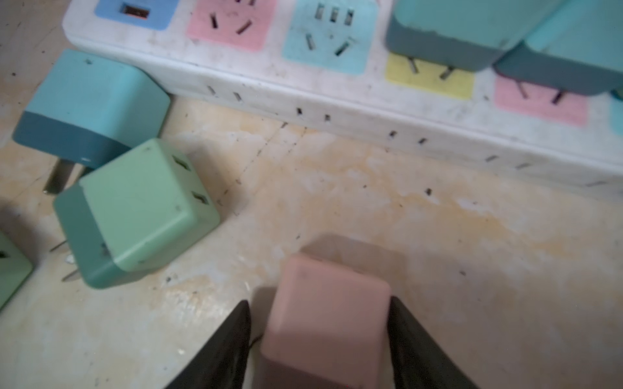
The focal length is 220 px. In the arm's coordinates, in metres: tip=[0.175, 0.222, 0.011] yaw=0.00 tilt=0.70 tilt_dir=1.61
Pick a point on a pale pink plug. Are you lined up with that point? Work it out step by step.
Pale pink plug: at (329, 313)
Going straight down, the gripper lands at: (315, 315)
Error right in the image ≈ 0.005 m
Error up in the image ≈ 0.006 m
Image right, in the arm's axes = (cos(yaw), sin(yaw)) = (cos(0.00), sin(0.00)) = (1.000, 0.000)
Image up, in the arm's axes = (-sin(yaw), cos(yaw)) = (0.000, 1.000)
Move = error right × image right + error up × image up = 0.005 × (1.000, 0.000) + 0.006 × (0.000, 1.000) = (0.005, 0.006) m
New position = tip + move = (0.175, 0.222) + (0.005, 0.006) = (0.180, 0.228) m
Length of the move = √(0.005² + 0.006²) = 0.008 m
Lined up (within 0.02 m)? 0.008 < 0.02, so yes
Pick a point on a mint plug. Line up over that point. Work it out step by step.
Mint plug: at (141, 209)
Going straight down, the gripper lands at: (315, 315)
Error right in the image ≈ -0.065 m
Error up in the image ≈ 0.039 m
Image right, in the arm's axes = (cos(yaw), sin(yaw)) = (cos(0.00), sin(0.00)) = (1.000, 0.000)
Image up, in the arm's axes = (-sin(yaw), cos(yaw)) = (0.000, 1.000)
Move = error right × image right + error up × image up = -0.065 × (1.000, 0.000) + 0.039 × (0.000, 1.000) = (-0.065, 0.039) m
New position = tip + move = (0.175, 0.222) + (-0.065, 0.039) = (0.110, 0.261) m
Length of the move = √((-0.065)² + 0.039²) = 0.076 m
Lined up before moving (within 0.02 m)? 0.076 ≥ 0.02, so no
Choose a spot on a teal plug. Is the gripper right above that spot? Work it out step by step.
Teal plug: at (91, 101)
Going straight down, the gripper lands at: (315, 315)
Error right in the image ≈ -0.093 m
Error up in the image ≈ 0.081 m
Image right, in the arm's axes = (cos(yaw), sin(yaw)) = (cos(0.00), sin(0.00)) = (1.000, 0.000)
Image up, in the arm's axes = (-sin(yaw), cos(yaw)) = (0.000, 1.000)
Move = error right × image right + error up × image up = -0.093 × (1.000, 0.000) + 0.081 × (0.000, 1.000) = (-0.093, 0.081) m
New position = tip + move = (0.175, 0.222) + (-0.093, 0.081) = (0.082, 0.303) m
Length of the move = √((-0.093)² + 0.081²) = 0.123 m
Lined up (within 0.02 m)? 0.123 ≥ 0.02, so no
